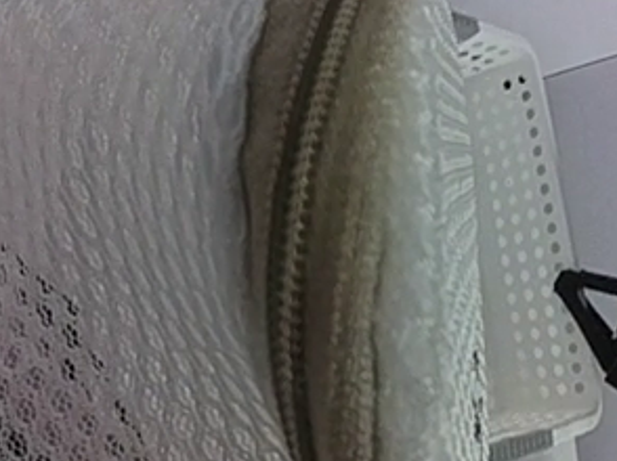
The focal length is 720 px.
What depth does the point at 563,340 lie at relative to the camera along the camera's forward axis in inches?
18.87

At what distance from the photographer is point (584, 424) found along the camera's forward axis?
462 mm

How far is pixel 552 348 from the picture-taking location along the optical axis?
0.481 meters

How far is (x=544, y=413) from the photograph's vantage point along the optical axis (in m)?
0.469

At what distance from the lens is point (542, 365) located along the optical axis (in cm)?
48.0

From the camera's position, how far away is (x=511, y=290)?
0.502 meters

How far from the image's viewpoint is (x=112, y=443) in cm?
9.6

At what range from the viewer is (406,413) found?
0.223 feet

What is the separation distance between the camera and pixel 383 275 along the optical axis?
2.84 inches
